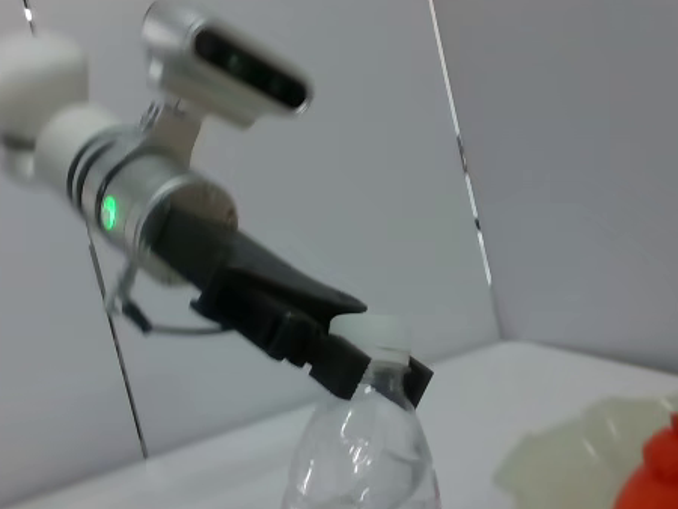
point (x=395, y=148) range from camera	933 millimetres
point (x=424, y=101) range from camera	938 millimetres
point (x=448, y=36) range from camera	923 millimetres
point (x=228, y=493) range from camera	727 millimetres
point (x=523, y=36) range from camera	823 millimetres
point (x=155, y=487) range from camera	778 millimetres
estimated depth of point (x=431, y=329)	968 millimetres
